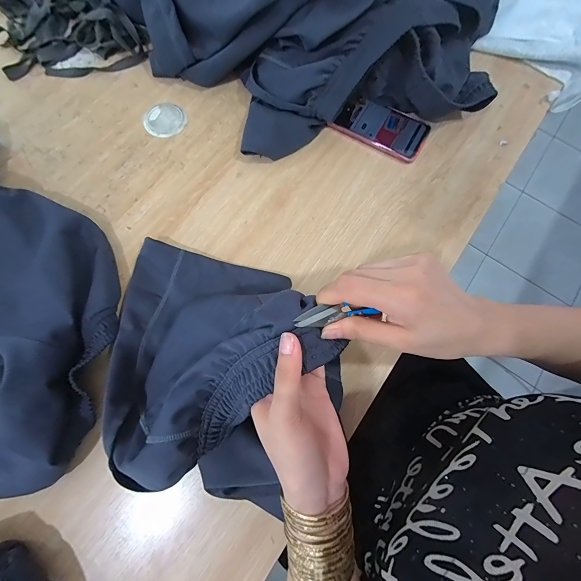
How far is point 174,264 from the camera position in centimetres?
39.4

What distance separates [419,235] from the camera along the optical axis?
431 millimetres

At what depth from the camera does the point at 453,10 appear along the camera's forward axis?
1.395ft

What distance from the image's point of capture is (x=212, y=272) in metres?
0.39

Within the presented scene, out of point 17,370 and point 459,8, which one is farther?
point 459,8

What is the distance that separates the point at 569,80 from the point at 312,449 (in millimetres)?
771

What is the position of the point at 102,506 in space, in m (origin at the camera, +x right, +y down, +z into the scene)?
(-0.212, 0.243, 0.330)

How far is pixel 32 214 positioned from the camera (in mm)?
371

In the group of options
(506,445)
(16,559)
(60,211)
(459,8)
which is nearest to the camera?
(506,445)

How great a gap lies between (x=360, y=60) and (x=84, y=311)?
0.50m

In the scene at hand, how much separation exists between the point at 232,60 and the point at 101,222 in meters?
0.33

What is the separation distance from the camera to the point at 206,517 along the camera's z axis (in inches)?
13.09

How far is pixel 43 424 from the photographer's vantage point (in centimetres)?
29.6

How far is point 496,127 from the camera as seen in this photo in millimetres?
482

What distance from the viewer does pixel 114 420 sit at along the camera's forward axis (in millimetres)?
288

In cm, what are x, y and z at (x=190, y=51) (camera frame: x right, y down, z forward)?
(-15.7, -37.5, 45.9)

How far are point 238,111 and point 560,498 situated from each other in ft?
1.87

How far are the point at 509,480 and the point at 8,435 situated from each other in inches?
16.62

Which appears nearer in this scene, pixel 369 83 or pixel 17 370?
pixel 17 370

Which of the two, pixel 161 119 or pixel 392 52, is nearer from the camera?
pixel 392 52

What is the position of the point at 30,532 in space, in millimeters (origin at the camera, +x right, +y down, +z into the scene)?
(-284, 264, 320)

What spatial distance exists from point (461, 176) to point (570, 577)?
465 mm

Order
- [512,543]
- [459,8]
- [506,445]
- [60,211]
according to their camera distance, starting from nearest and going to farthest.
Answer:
1. [512,543]
2. [506,445]
3. [60,211]
4. [459,8]
